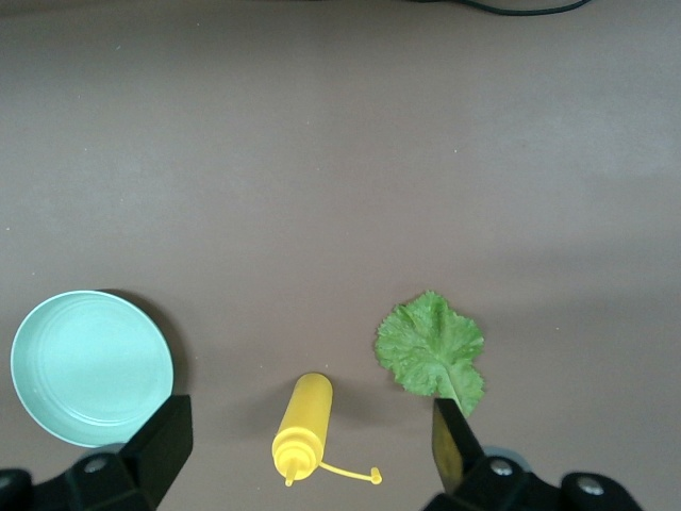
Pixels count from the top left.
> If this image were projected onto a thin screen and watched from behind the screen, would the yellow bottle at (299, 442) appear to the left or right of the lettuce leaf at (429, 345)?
Right.
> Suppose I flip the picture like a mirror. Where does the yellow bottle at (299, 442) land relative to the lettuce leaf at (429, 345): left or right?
Right.
